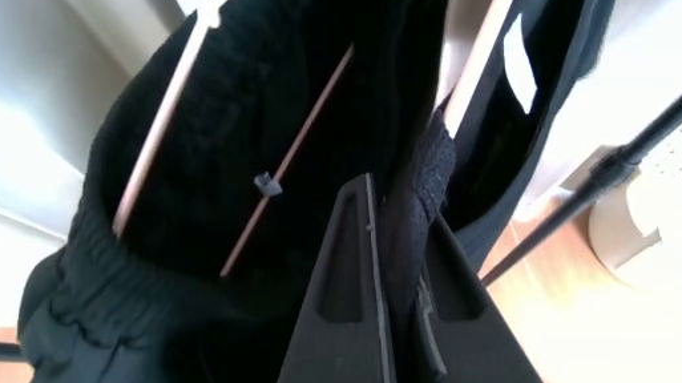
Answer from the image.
Which is at a greater distance from the camera, the spot at 176,160 or the spot at 638,84? Answer in a sentence.
For the spot at 176,160 versus the spot at 638,84, the deeper object is the spot at 638,84.
delta depth the spot at 580,285 vs the spot at 243,152 (cm)? Answer in a sentence.
The additional distance from the camera to the spot at 580,285, beyond the spot at 243,152, is 97 cm.
What is the distance between the camera and the spot at 568,299 (cm)? Answer in a sentence.
The camera is separated from the spot at 568,299 by 120 cm.
Taking depth into account, what's the distance between the spot at 176,160 and the spot at 301,140 (cm)? Answer in a sentence.
In the real scene, the spot at 176,160 and the spot at 301,140 are separated by 10 cm, point to point.
Estimate, in the real 3D scene, the distance from the spot at 568,299 to the spot at 150,293. Answer in cm. Answer in a sentence.
The distance of the spot at 568,299 from the spot at 150,293 is about 130 cm.
Of the two, the spot at 150,293 and the spot at 301,140, which one is farther back? Answer in a sentence.
Comparing how far the spot at 150,293 and the spot at 301,140 are from the camera, the farther is the spot at 301,140.
Judging from the image, how far is the spot at 638,84 from the spot at 243,152 (cm)? Answer in a sentence.
The segment joining the spot at 638,84 and the spot at 243,152 has a length of 73 cm.
